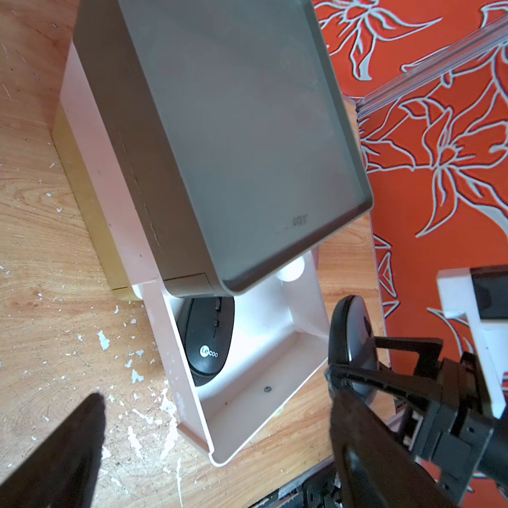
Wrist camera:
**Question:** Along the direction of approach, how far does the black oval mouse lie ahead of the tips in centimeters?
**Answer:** 15.8 cm.

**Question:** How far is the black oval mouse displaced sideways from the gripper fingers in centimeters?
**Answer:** Left 1.1 cm.

